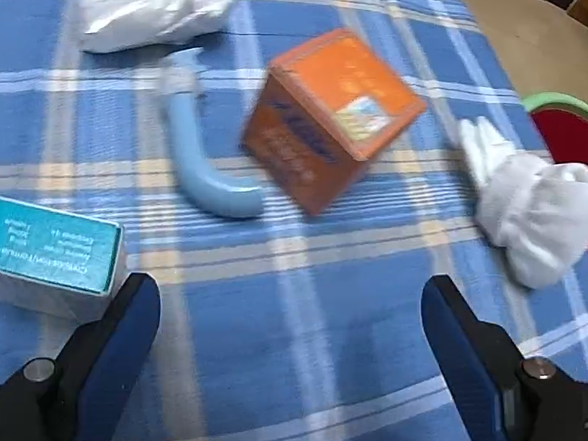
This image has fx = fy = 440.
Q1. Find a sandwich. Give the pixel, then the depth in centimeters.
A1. not found

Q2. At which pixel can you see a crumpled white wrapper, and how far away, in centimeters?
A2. column 157, row 9, 16.9 centimetres

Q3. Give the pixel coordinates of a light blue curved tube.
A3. column 188, row 157

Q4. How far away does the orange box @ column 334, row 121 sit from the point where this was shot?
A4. 13.8 centimetres

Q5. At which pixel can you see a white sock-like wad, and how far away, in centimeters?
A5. column 535, row 203, 17.0 centimetres

